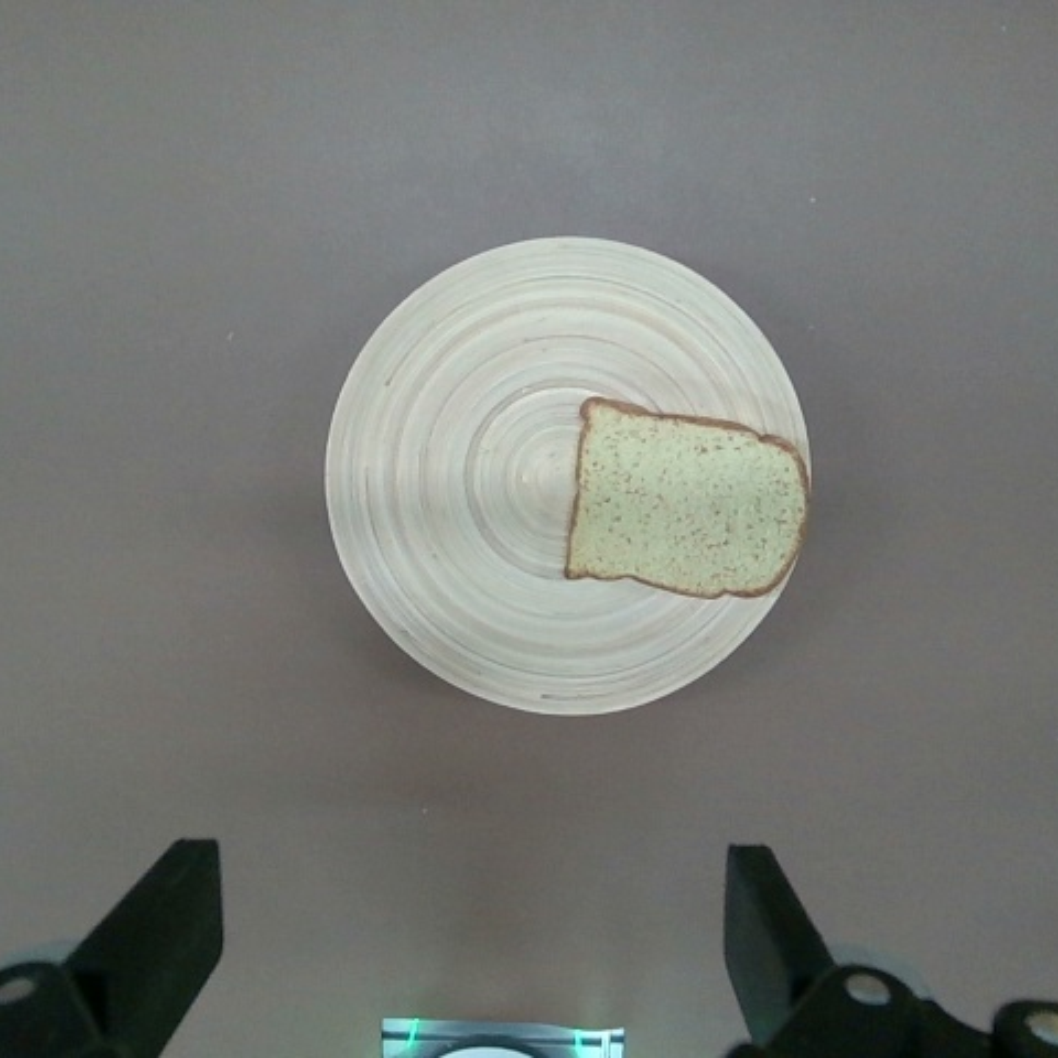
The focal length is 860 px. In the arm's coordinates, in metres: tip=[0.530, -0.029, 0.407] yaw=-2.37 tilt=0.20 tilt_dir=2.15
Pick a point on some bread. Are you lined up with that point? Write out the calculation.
Bread: at (686, 503)
Going straight down, the gripper lands at: (539, 458)
Error right in the picture ~ 0.090 m
Error up in the picture ~ -0.022 m
Picture right, in the arm's axes = (cos(yaw), sin(yaw)) = (cos(-2.37), sin(-2.37)) = (-0.717, -0.697)
Picture up, in the arm's axes = (-sin(yaw), cos(yaw)) = (0.697, -0.717)
Move = error right * picture right + error up * picture up = 0.090 * (-0.717, -0.697) + (-0.022) * (0.697, -0.717) = (-0.080, -0.047) m
New position = tip + move = (0.530, -0.029) + (-0.080, -0.047) = (0.450, -0.076) m
Length of the move = sqrt((-0.080)**2 + (-0.047)**2) = 0.093 m
Lined up (within 0.02 m)? 0.093 >= 0.02, so no
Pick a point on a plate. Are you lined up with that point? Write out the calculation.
Plate: at (459, 508)
Going straight down, the gripper lands at: (539, 458)
Error right in the picture ~ -0.053 m
Error up in the picture ~ -0.031 m
Picture right, in the arm's axes = (cos(yaw), sin(yaw)) = (cos(-2.37), sin(-2.37)) = (-0.717, -0.697)
Picture up, in the arm's axes = (-sin(yaw), cos(yaw)) = (0.697, -0.717)
Move = error right * picture right + error up * picture up = -0.053 * (-0.717, -0.697) + (-0.031) * (0.697, -0.717) = (0.016, 0.059) m
New position = tip + move = (0.530, -0.029) + (0.016, 0.059) = (0.546, 0.030) m
Length of the move = sqrt(0.016**2 + 0.059**2) = 0.061 m
Lined up (within 0.02 m)? 0.061 >= 0.02, so no
